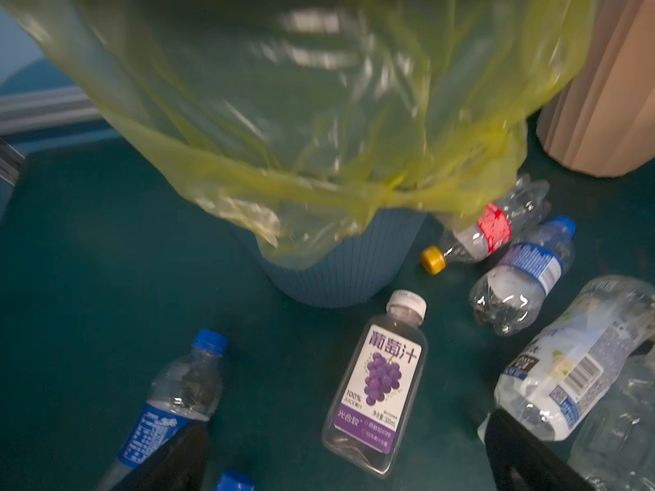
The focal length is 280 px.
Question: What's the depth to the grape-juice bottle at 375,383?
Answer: roughly 24.2 cm

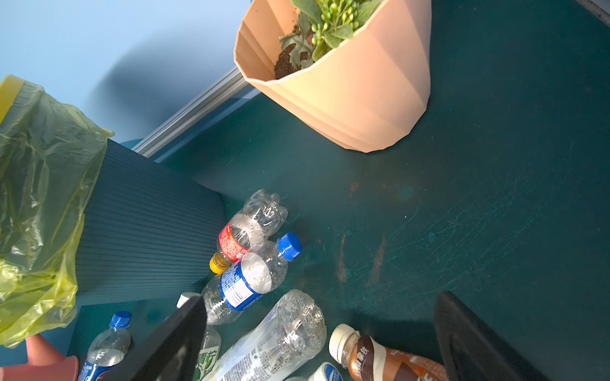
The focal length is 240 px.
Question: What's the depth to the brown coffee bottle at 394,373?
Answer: roughly 20.9 cm

